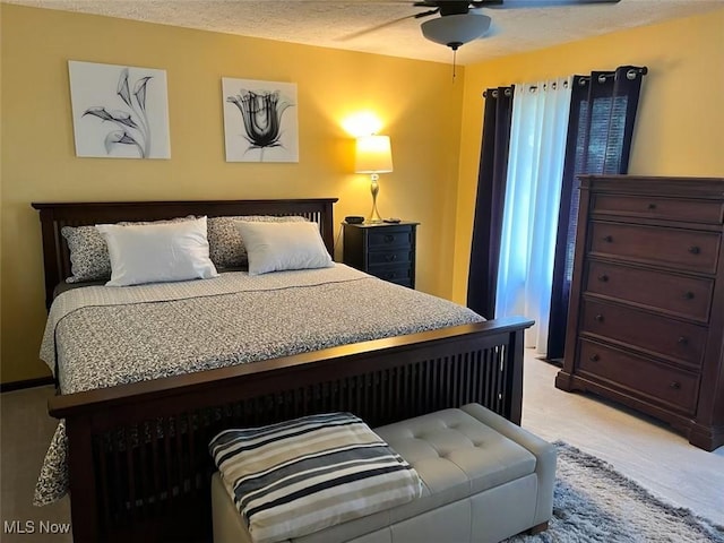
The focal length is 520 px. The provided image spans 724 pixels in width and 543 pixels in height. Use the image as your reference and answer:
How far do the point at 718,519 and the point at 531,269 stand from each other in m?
2.28

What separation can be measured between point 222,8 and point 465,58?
215 centimetres

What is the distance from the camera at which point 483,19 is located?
2354mm

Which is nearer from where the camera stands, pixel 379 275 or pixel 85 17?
pixel 85 17

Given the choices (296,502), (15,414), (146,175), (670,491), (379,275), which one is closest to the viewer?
(296,502)

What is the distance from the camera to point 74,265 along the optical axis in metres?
3.10

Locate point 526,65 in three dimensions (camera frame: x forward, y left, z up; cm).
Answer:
(416, -131, 164)

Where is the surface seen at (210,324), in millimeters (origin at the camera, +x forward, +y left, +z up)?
(2258, 651, -227)

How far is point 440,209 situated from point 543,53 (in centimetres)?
156

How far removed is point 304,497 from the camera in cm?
150

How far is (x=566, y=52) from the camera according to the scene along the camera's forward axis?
3848 mm

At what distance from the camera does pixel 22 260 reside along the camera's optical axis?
10.7 feet

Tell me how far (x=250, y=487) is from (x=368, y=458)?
373 mm

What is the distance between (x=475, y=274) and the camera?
182 inches

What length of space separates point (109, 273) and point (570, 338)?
2.92 metres

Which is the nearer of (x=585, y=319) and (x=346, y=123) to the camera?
(x=585, y=319)

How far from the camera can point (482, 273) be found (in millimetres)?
4594

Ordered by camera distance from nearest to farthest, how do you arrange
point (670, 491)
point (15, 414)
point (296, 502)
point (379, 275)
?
point (296, 502) < point (670, 491) < point (15, 414) < point (379, 275)

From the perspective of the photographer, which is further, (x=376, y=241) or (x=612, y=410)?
(x=376, y=241)

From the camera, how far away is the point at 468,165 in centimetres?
480

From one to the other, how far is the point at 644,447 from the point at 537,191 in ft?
6.69

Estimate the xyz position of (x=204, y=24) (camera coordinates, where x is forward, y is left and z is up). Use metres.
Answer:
(3.43, 1.03, 1.62)

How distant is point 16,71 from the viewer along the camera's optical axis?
3.10 metres
